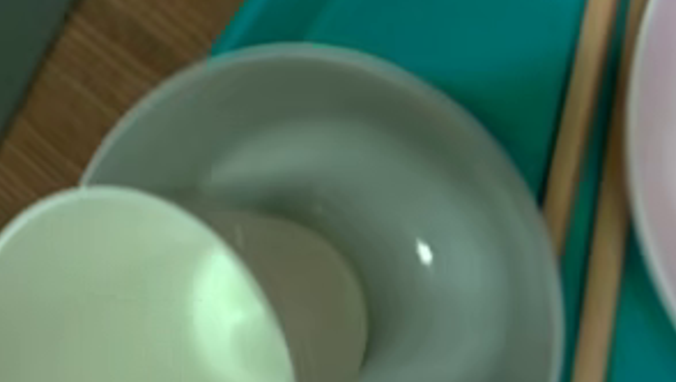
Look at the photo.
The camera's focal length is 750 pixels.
How far back from the lens is the surface at (54, 88) (cm)?
24.1
At what distance from the camera does the surface at (118, 86) appear (cm)?
23.5
Could you check which is nearer to the camera, the surface at (598, 81) or the surface at (44, 194)?
surface at (598, 81)
